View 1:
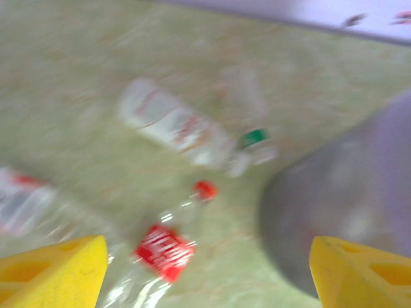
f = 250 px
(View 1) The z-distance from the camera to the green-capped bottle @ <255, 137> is 15 in.
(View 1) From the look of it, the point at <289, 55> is 21 in from the camera.
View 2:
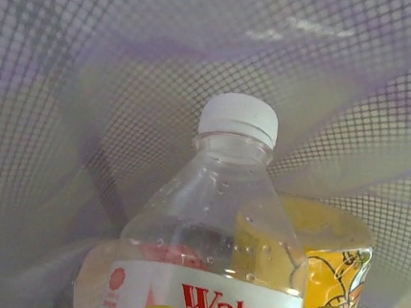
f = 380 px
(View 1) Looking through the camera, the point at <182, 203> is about 15 in away.
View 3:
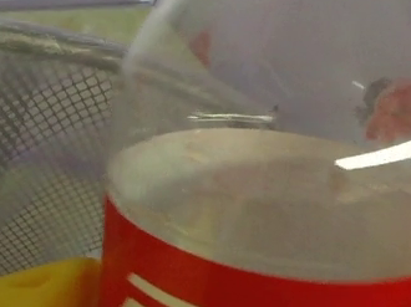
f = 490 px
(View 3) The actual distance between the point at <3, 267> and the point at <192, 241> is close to 5 in.
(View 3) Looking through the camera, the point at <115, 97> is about 7 in away.
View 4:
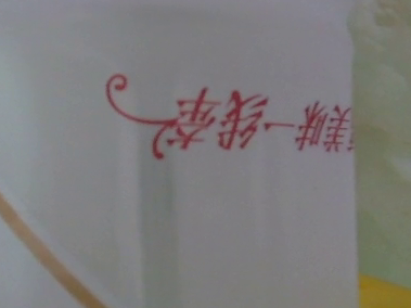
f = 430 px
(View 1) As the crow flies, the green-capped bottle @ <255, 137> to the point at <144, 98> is 7 in.
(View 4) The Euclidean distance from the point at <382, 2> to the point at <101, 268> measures 5 in.
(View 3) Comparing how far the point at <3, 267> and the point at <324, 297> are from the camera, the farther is the point at <3, 267>.
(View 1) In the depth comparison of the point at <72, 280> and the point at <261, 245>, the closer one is the point at <72, 280>.
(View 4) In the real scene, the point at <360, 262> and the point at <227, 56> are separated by 4 in, point to point.
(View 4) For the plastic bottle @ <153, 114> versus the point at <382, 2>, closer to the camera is the plastic bottle @ <153, 114>.
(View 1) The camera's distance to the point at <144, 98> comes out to 13 in.
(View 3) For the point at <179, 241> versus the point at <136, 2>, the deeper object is the point at <136, 2>.
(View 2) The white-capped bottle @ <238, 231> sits 5 in from the camera.
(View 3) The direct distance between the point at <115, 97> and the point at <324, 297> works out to 5 in.
